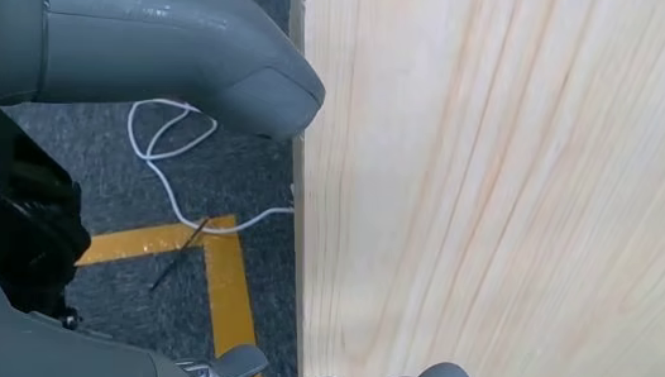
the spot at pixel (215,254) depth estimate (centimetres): 89
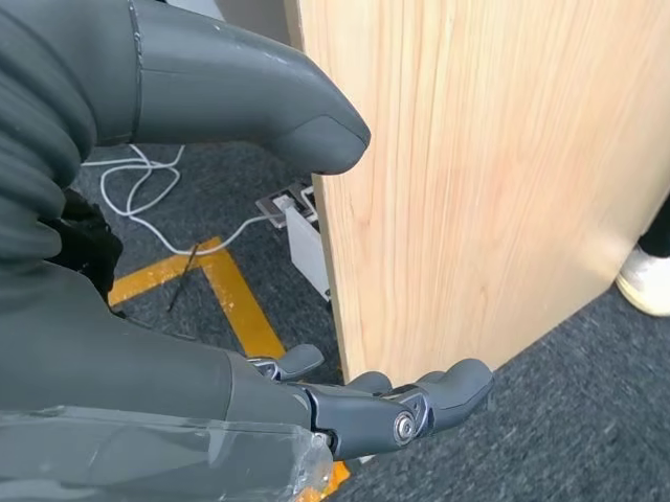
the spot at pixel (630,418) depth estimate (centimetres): 65
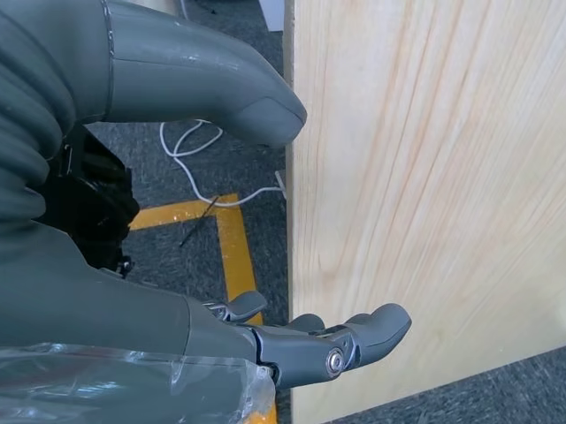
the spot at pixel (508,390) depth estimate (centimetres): 65
